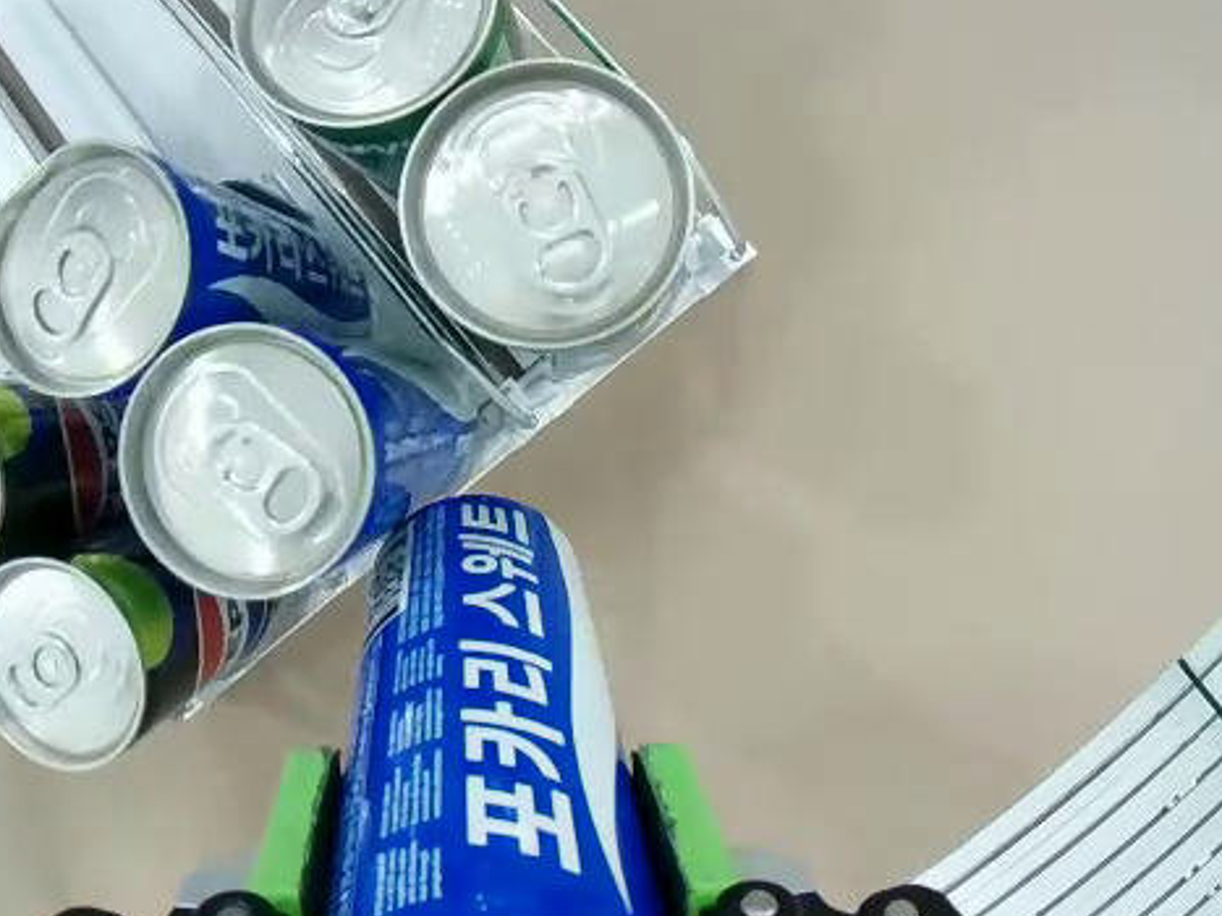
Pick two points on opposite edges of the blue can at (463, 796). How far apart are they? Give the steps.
Actual span: about 4.0 cm
Edges: (346, 796), (631, 796)
Apparent span = 631 - 346 = 285 px
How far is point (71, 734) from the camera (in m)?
0.208
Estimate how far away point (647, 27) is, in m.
0.283
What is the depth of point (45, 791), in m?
0.355
